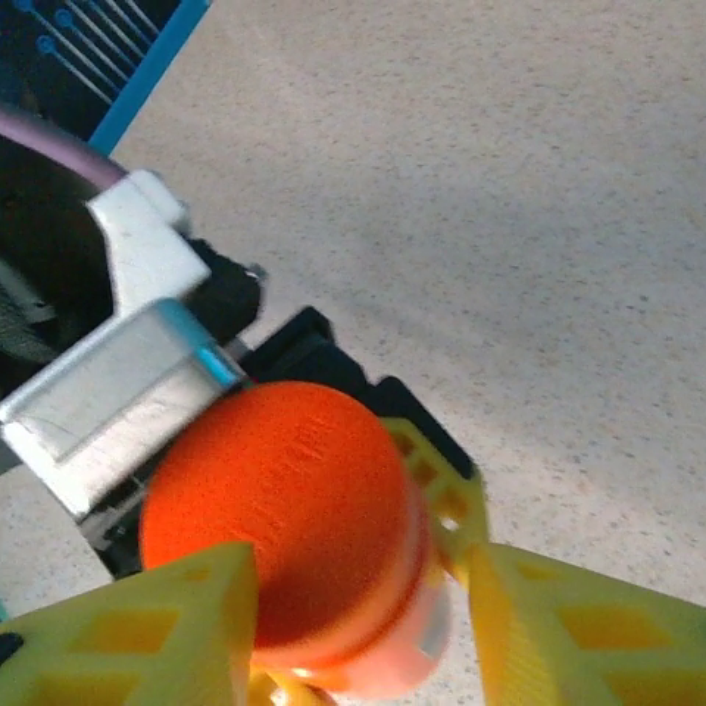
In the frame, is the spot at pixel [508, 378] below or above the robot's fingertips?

above

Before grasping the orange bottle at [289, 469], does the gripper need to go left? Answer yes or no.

yes

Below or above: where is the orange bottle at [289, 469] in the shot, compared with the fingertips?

above

